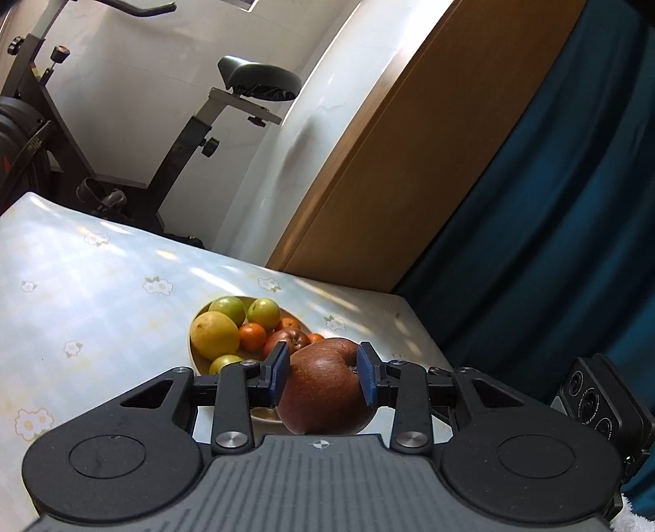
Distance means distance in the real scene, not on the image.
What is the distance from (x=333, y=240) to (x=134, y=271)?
379 millimetres

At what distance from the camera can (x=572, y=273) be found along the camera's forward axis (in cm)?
48.2

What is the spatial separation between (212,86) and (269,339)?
0.873 meters

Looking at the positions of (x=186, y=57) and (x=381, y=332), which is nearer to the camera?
(x=381, y=332)

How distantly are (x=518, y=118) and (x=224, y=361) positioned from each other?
2.476ft

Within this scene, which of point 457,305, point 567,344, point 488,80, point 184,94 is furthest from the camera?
point 184,94

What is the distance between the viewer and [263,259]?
0.731 metres

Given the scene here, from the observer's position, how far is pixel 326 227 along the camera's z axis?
0.586 meters

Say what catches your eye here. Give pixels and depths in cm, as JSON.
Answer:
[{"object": "pale floral-print desk", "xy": [82, 287], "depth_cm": 30.3}, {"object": "large round brownish-red apple", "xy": [328, 389], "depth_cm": 13.5}, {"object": "yellow lemon", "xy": [214, 334], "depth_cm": 31.5}]

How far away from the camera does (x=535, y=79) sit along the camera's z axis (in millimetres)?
463

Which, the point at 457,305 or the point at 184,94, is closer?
the point at 457,305

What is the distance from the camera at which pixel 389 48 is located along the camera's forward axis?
481mm

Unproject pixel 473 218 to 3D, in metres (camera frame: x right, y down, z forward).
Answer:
(0.364, -0.143, 0.665)

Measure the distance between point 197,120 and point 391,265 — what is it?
0.597 meters

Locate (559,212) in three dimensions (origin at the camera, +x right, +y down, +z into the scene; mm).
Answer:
(517, -143, 508)

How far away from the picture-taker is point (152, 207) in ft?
2.413

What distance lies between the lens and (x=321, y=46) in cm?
80.6

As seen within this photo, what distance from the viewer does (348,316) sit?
58.4cm
